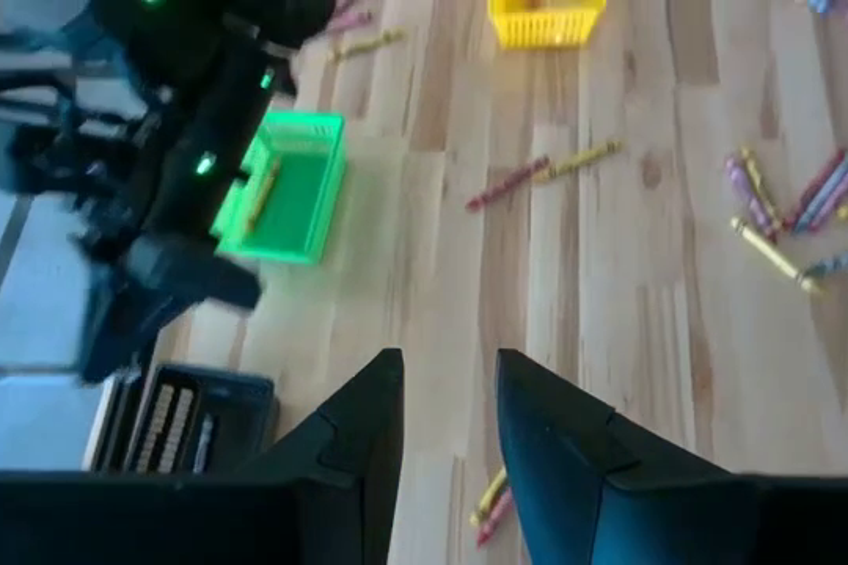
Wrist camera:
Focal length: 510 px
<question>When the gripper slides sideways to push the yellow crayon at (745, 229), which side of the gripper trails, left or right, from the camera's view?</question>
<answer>Left.</answer>
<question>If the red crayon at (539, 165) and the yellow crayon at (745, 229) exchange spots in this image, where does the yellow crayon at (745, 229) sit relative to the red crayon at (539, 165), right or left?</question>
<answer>Left.</answer>
